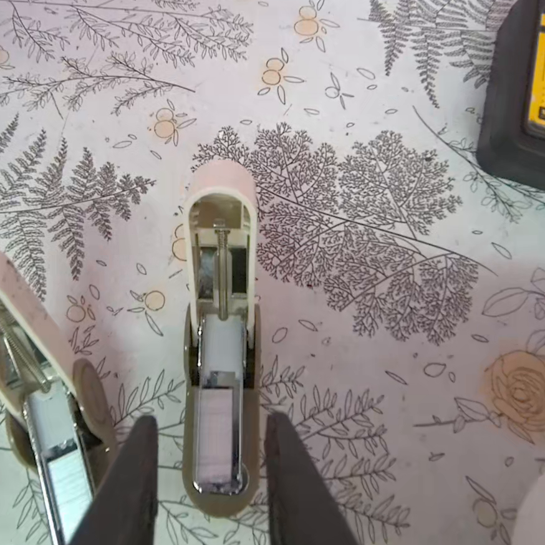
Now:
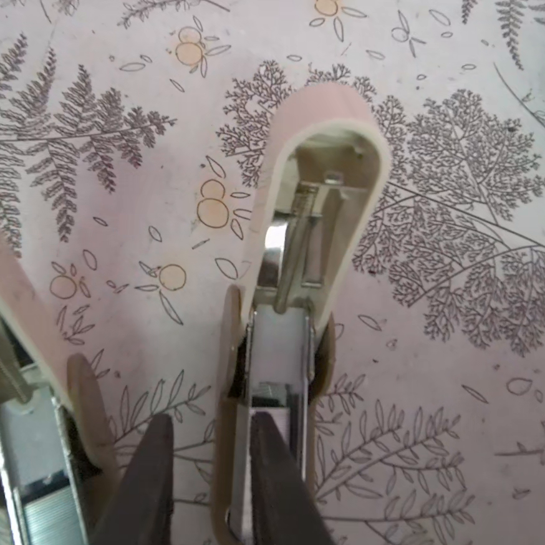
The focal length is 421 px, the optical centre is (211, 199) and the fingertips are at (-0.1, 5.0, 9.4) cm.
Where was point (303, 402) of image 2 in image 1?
[241, 385]
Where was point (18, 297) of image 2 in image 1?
[33, 317]
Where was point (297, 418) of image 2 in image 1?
[237, 396]
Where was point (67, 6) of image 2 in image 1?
[74, 104]
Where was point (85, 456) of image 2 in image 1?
[87, 428]
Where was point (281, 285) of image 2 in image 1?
[220, 299]
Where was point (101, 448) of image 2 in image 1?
[100, 425]
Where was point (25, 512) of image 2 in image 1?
[48, 467]
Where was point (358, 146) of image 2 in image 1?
[239, 201]
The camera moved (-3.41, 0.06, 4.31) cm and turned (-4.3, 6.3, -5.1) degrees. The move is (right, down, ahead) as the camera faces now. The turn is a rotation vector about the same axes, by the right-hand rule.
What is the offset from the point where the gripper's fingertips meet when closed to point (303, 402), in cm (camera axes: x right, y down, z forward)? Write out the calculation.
Match in image 1: (241, 385)
Lens distortion: small
Without the rotation = (241, 385) rotated by (4.3, -6.3, 5.1) degrees = (180, 348)
Parallax in x = 180 - 303 = -123 px
Pixels from centre = 180 - 211 = -31 px
Depth = (focal length * move right - pixels from centre * move ahead) / parallax = (421 * (-3.41) - (-31) * 4.31) / (-123) = (-1435.61 - (-133.61)) / (-123) = -1302 / (-123) = 10.6 cm
Right of the camera ~ 2.4 cm
Down from the camera ~ 4.9 cm
Offset = (right, down, depth) - fingertips = (2.4, 4.9, 10.6) - (-0.1, 5.0, 9.4) = (2.5, -0.1, 1.2) cm
Would the fingertips close on that exact spot? maybe
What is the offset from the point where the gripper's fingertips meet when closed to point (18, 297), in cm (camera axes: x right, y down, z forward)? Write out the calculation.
Match in image 1: (33, 317)
Lens distortion: small
Without the rotation = (33, 317) rotated by (4.3, -6.3, 5.1) degrees = (-30, 270)
Parallax in x = -30 - 18 = -48 px
Pixels from centre = -30 - 211 = -241 px
Depth = (focal length * move right - pixels from centre * move ahead) / parallax = (421 * (-3.41) - (-241) * 4.31) / (-48) = (-1435.61 - (-1038.71)) / (-48) = -396.9 / (-48) = 8.3 cm
Right of the camera = (x - centre x) * depth / focal length = (18 - 211) * 8.3 / 421 = -3.8 cm
Down from the camera = (y - centre y) * depth / focal length = (297 - 199) * 8.3 / 421 = 1.9 cm
Offset = (right, down, depth) - fingertips = (-3.8, 1.9, 8.3) - (-0.1, 5.0, 9.4) = (-3.7, -3.1, -1.1) cm
Would the fingertips close on that exact spot? no
